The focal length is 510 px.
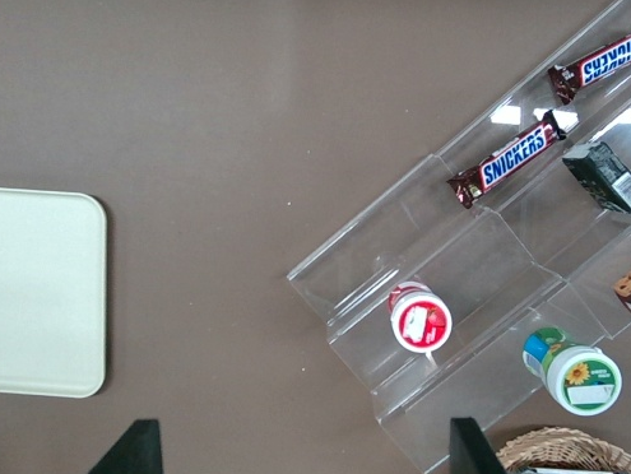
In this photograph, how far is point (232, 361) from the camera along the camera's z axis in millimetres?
630

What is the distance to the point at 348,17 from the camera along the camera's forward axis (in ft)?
1.90

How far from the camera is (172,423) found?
648mm

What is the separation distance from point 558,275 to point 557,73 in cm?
21.6

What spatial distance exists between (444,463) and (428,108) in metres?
0.40

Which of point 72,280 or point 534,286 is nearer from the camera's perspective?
point 534,286

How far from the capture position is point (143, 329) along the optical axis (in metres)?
0.64

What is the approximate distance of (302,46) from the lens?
0.59m

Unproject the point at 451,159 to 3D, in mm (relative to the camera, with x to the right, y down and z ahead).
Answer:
(158, -89, 580)

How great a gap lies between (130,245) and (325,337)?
10.31 inches

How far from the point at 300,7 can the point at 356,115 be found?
135 millimetres

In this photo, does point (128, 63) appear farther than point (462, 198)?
Yes

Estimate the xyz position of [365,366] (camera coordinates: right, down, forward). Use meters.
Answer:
(0.059, 0.153, 0.592)

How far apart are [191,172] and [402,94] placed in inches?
10.38

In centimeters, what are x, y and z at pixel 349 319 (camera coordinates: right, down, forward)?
(4.1, 9.7, 59.2)

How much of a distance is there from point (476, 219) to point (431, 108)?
0.14 meters

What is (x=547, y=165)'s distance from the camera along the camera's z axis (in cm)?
56.4

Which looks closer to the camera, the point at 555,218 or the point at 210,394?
the point at 555,218

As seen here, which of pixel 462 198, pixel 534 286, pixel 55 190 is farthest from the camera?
pixel 55 190

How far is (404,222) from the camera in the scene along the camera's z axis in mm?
595

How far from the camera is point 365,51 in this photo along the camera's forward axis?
0.58 metres

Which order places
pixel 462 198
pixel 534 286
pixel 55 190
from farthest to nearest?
pixel 55 190 → pixel 534 286 → pixel 462 198

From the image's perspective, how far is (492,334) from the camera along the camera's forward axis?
0.52 metres
